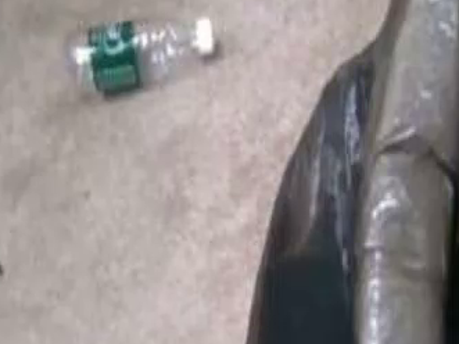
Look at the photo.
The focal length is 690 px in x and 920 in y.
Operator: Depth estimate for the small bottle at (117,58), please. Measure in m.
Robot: 0.807
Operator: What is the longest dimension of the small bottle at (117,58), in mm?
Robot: 168
